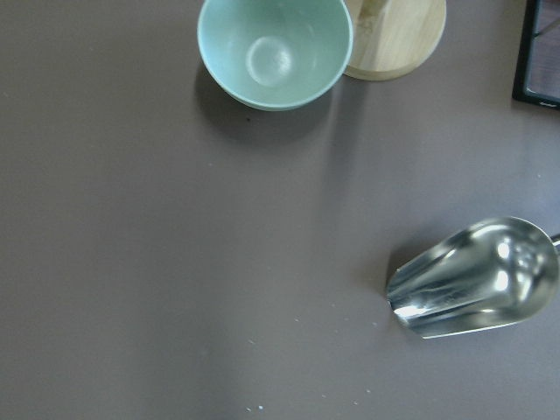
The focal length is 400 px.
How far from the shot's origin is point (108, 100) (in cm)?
39.3

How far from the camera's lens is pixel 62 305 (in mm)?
374

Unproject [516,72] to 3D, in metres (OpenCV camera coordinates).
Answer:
(0.246, -0.143, 0.421)

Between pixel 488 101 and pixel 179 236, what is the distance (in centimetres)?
34.1

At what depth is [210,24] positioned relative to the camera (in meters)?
0.359

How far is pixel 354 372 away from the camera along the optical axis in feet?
1.263

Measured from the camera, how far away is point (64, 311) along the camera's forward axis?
0.373 meters

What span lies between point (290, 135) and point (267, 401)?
255 mm

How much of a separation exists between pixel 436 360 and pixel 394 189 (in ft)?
0.561

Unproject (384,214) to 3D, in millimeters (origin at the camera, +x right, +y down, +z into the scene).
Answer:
(102, 6, 400)

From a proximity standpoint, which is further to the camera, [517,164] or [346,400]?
[517,164]

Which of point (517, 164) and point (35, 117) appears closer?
point (35, 117)

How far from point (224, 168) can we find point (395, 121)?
7.01 inches

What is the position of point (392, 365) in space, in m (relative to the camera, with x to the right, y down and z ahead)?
(0.107, 0.150, 0.388)

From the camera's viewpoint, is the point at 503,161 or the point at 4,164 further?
the point at 503,161

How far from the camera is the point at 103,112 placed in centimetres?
39.2

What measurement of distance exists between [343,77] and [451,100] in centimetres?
11.3

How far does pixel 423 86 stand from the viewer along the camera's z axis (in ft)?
1.359

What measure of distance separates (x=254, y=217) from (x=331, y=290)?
0.337ft

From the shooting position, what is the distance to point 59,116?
0.389 m

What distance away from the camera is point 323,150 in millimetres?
402
